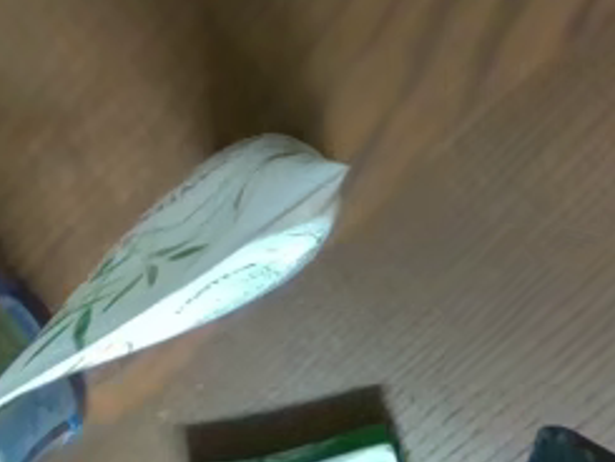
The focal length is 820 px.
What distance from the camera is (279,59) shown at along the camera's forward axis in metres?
0.331

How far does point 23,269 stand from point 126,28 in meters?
0.116

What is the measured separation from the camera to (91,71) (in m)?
0.336

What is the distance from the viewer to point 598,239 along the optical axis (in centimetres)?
33.2

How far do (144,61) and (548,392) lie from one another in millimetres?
204

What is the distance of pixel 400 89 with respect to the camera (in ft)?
1.081

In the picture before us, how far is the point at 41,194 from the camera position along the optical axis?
0.343 metres

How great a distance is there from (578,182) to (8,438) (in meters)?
0.227

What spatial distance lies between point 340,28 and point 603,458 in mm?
256

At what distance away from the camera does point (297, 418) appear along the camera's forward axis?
0.347m

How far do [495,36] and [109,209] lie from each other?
0.167 meters

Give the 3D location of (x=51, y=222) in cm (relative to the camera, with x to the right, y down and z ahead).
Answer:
(-11.2, -0.3, 34.4)

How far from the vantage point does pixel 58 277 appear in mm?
347

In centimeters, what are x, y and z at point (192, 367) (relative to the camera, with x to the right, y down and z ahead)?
(-5.0, 5.8, 34.8)

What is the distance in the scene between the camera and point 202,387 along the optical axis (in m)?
0.349

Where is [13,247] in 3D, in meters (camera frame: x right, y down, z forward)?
(-0.130, 0.008, 0.347)

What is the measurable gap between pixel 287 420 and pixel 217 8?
17.2cm

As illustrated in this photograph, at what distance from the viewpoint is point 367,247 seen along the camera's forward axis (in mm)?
338

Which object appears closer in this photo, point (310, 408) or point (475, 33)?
point (475, 33)
